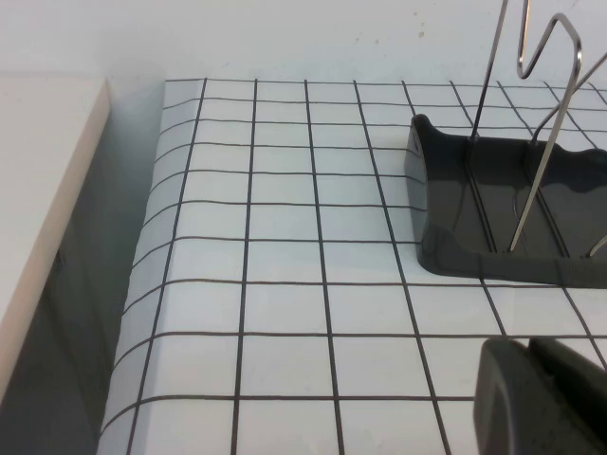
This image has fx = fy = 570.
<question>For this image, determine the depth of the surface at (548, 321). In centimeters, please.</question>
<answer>I'd say 35.0 cm.</answer>
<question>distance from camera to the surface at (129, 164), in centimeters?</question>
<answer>Somewhere near 64.6 cm.</answer>
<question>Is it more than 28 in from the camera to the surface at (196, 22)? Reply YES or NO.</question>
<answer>NO.</answer>
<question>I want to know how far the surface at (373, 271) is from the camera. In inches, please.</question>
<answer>The surface at (373, 271) sits about 14.8 in away.</answer>
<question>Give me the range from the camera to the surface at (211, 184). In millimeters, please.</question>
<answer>Estimated at 441 mm.</answer>
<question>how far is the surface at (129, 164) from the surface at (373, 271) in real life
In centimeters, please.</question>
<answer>Somewhere around 37.6 cm.</answer>
